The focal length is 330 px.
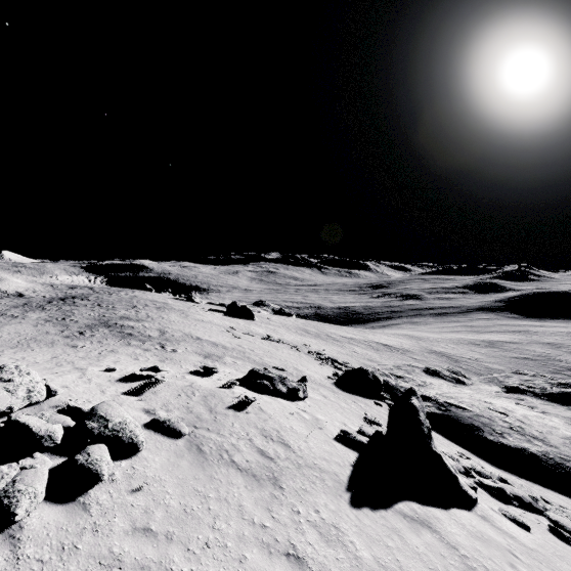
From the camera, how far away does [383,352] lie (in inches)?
2013

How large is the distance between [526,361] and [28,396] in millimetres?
67159

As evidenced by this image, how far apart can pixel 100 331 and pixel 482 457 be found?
29.2 meters

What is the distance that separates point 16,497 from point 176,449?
368 cm

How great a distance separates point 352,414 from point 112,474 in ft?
43.2

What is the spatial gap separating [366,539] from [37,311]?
42.6m

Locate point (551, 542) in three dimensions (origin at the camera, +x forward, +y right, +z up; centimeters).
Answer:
(1080, 846, -823)

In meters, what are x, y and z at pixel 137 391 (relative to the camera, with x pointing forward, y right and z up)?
(12.14, -5.48, -3.94)

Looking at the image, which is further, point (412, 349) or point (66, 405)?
point (412, 349)

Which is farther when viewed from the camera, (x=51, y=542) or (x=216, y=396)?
(x=216, y=396)

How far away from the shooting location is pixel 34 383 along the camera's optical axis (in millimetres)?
8768

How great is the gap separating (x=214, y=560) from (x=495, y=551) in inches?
307

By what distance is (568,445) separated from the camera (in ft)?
69.3

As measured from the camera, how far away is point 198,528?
648 cm

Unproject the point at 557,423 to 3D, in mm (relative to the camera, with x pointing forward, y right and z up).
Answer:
(25274, 20434, -10405)

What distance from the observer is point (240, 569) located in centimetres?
595

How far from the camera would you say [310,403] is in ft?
53.8

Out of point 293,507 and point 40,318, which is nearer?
point 293,507

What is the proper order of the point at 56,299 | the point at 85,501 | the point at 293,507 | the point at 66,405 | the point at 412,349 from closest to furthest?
the point at 85,501
the point at 293,507
the point at 66,405
the point at 56,299
the point at 412,349

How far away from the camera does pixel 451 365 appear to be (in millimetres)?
49587

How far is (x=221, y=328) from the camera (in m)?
38.6

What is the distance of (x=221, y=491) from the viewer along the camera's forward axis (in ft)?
25.1

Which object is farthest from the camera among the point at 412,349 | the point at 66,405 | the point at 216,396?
the point at 412,349
